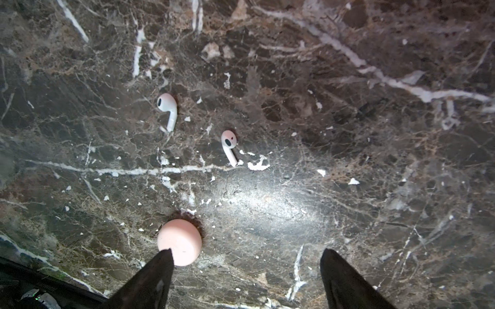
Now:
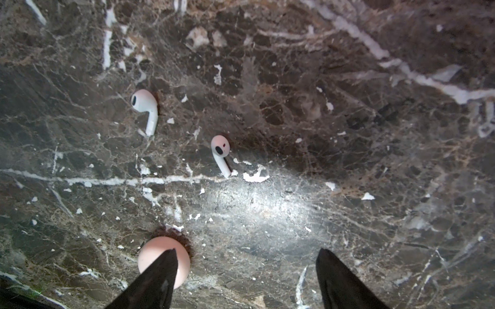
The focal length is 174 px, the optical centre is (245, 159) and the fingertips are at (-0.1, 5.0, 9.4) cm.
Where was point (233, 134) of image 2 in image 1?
[240, 129]
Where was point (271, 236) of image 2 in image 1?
[272, 218]
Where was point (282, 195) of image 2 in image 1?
[281, 181]
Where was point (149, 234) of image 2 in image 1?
[166, 218]
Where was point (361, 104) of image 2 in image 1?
[345, 103]
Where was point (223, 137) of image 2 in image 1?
[231, 132]
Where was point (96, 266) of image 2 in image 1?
[119, 248]
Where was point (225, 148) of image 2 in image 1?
[232, 140]
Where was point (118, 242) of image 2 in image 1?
[139, 226]
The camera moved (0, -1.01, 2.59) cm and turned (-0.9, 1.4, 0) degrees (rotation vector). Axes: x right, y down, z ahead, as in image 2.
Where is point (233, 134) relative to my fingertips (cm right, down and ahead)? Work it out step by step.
Match in image 1: (240, 129)
Lens distortion: small
Corrected for the turn = (240, 129) rotated by (0.9, -1.4, 0) degrees = (236, 126)
Shift in y = 126 - 134 = -8 px, too small to triangulate
Depth ≈ 13.4 cm
Right of the camera = (x - centre x) · depth / focal length = (233 - 245) · 13.4 / 174 = -0.9 cm
Down from the camera = (y - centre y) · depth / focal length = (134 - 159) · 13.4 / 174 = -1.9 cm
From the fingertips = (right, down, depth) - fingertips = (-0.9, -1.9, 13.4) - (-0.1, 5.0, 9.4) = (-0.8, -6.9, 4.0) cm
Between the fingers? no
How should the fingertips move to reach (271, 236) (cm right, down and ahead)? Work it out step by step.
Match in image 1: (272, 218)
Lens distortion: small
Corrected for the turn = (272, 218) rotated by (0.9, -1.4, 0) degrees = (268, 215)
Shift in y = 215 - 236 = -21 px
Pixels from centre = 215 - 159 = 56 px
Depth = (focal length · move down - pixels from centre · move ahead) / shift = (174 · (-1.01) - 56 · 2.59) / (-21) = (-175.74 - 145.04) / (-21) = -320.78 / (-21) = 15.3 cm
Right of the camera ≈ 2.3 cm
Down from the camera ≈ 6.3 cm
From the fingertips = (right, down, depth) - fingertips = (2.3, 6.3, 15.3) - (-0.1, 5.0, 9.4) = (2.4, 1.3, 5.9) cm
Between the fingers? no
